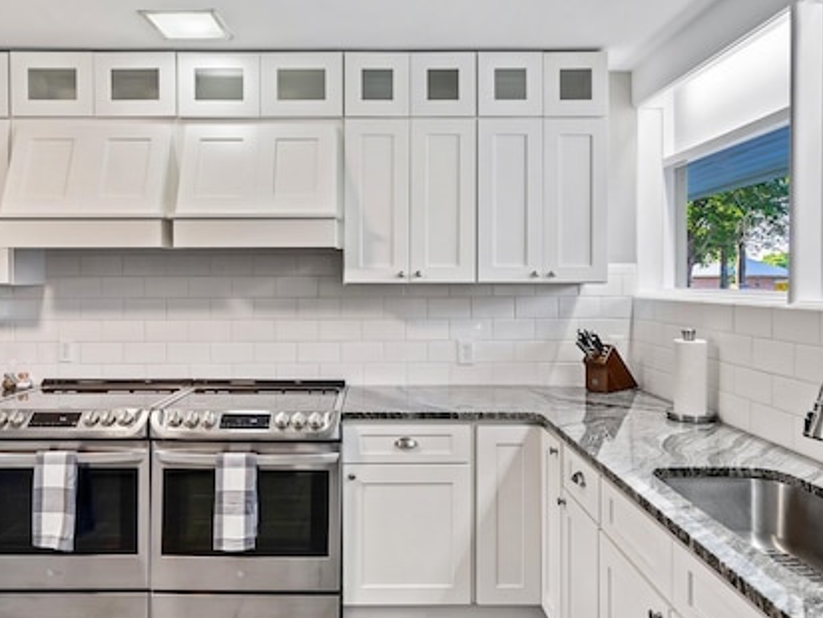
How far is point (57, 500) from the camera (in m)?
2.85
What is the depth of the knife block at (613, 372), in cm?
337.1
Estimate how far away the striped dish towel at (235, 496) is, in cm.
283.4
